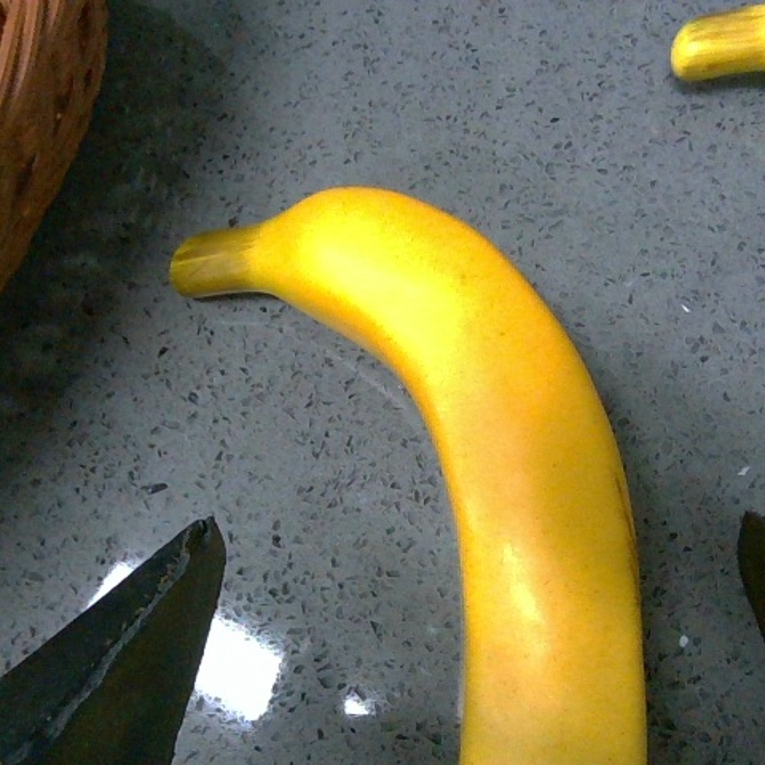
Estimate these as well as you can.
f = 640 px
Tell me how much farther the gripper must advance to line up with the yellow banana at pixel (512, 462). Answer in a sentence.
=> Along where the gripper points, the separation between its tips and the yellow banana at pixel (512, 462) is 0.021 m.
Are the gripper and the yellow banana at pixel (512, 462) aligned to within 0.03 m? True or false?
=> True.
